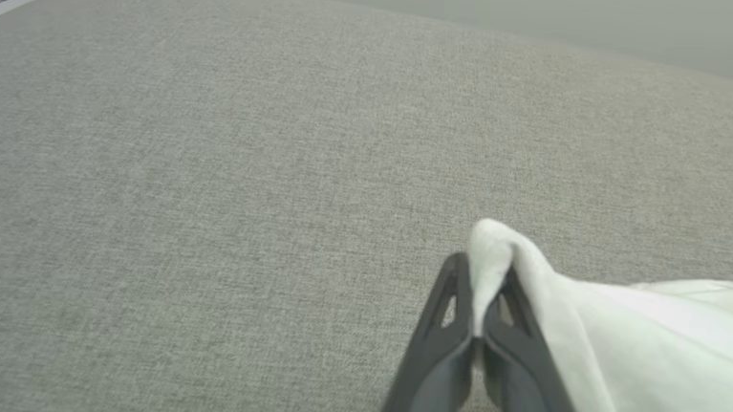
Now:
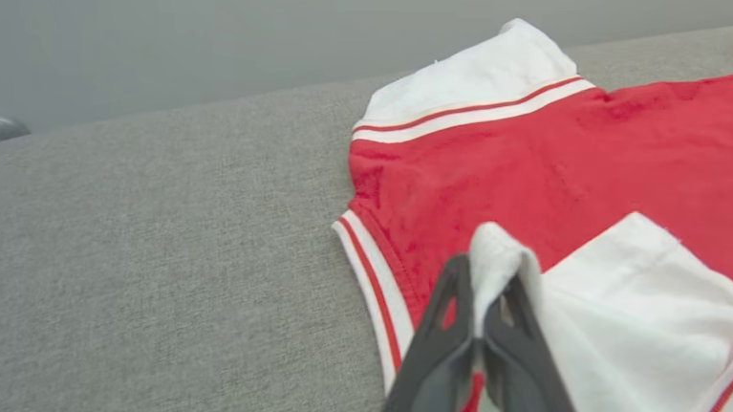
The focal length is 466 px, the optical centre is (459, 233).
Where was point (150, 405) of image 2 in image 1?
[326, 126]
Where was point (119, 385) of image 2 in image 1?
[310, 111]
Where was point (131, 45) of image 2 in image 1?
out of view
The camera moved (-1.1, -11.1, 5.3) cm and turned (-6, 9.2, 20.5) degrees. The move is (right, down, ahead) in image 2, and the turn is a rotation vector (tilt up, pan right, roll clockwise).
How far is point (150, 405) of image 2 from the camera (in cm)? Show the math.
Match in image 1: (326, 126)
Lens distortion: small
With the camera's turn undone = (326, 126) rotated by (6, -9.2, -20.5) degrees = (195, 138)
Parallax in y = 138 − 405 = -267 px
Pixels from centre = 138 − 233 = -95 px
Depth = (focal length × move down − pixels from centre × move ahead) ÷ parallax = (466 × (-11.1) − (-95) × 5.3) ÷ (-267) = (-5172.6 − (-503.5)) ÷ (-267) = -4669.1 ÷ (-267) = 17.5 cm
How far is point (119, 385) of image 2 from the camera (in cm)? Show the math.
Match in image 1: (310, 111)
Lens distortion: too large to triangulate
Depth by eye ≈ 17.6 cm
